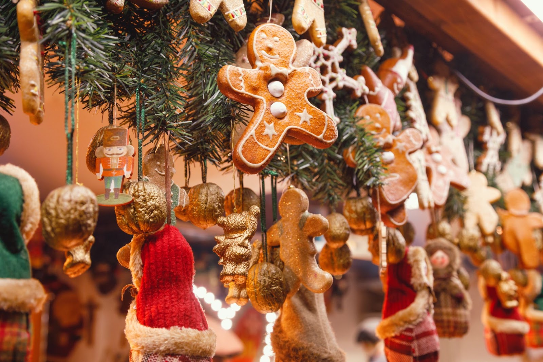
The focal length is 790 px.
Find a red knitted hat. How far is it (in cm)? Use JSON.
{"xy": [166, 299], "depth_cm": 47.7}
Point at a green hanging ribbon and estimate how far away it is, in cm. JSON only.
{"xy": [69, 105], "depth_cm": 43.7}
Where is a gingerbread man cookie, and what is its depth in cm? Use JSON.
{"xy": [275, 99], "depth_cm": 51.4}
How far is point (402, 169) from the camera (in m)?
0.639
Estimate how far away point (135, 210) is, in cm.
46.9
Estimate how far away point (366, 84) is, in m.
0.669
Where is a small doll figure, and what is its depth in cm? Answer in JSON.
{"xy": [407, 302], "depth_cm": 66.1}
